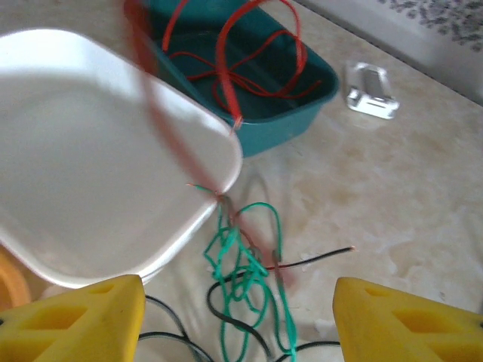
[request] gripper needs to avoid the teal tray at pixel column 274, row 121 — move left or right? Return JSON.
[reply] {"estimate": "left"}
[request] The white tray at pixel column 98, row 203 stays put; if you carried the teal tray at pixel column 274, row 121 there, would you move it right or left across the image? Return JSON.
[reply] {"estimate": "left"}
[request] With respect to the white tray at pixel column 98, row 203, does the teal tray at pixel column 274, row 121 appear down or up in the frame? Return JSON.
[reply] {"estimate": "up"}
